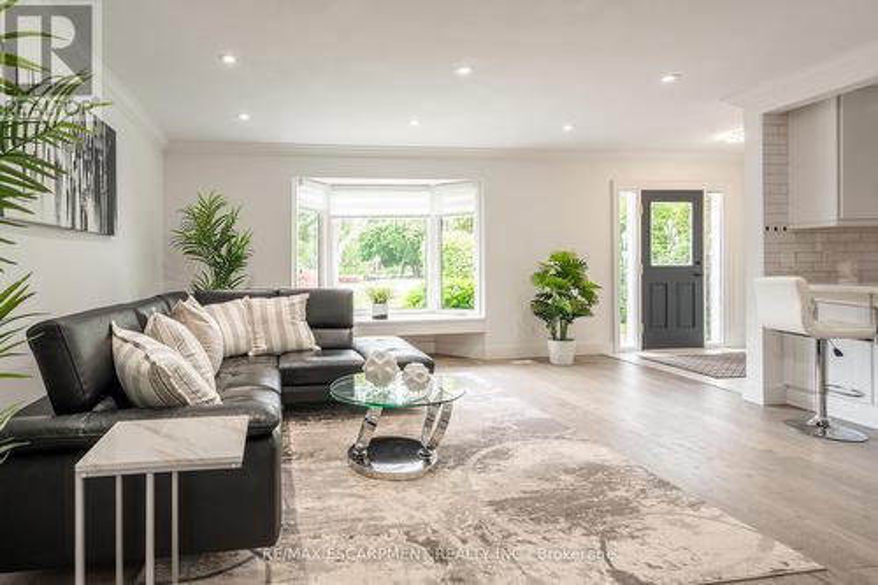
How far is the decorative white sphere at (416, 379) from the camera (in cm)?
298.6
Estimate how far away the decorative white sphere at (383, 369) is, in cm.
303.9
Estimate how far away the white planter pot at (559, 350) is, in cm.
621.5
